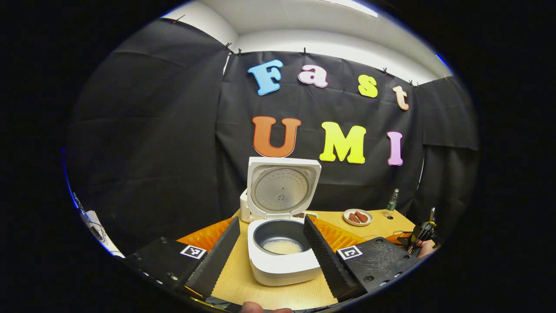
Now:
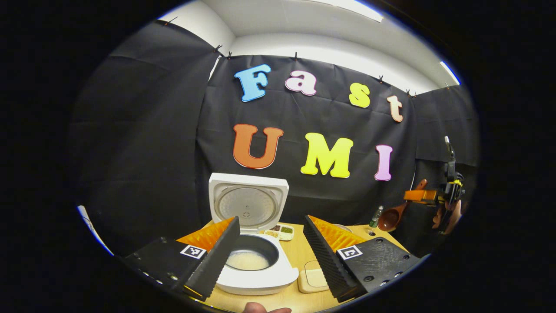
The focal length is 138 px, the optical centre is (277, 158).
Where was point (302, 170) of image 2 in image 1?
[321, 157]
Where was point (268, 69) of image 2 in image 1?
[280, 64]
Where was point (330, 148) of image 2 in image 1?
[345, 136]
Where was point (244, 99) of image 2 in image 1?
[260, 92]
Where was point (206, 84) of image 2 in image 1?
[221, 80]
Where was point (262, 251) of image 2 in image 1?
[294, 235]
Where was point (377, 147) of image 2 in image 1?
[388, 133]
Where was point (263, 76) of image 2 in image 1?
[276, 71]
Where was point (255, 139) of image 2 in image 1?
[274, 130]
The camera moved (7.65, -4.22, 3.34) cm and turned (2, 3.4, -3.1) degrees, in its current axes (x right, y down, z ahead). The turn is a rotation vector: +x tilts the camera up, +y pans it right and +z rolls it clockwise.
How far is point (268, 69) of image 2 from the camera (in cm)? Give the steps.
Same point in image 1: (280, 64)
Lens distortion: too large to triangulate
Estimated depth ≈ 77.4 cm
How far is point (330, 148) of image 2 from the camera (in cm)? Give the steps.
Same point in image 1: (345, 136)
Lens distortion: too large to triangulate
Estimated depth ≈ 81.9 cm
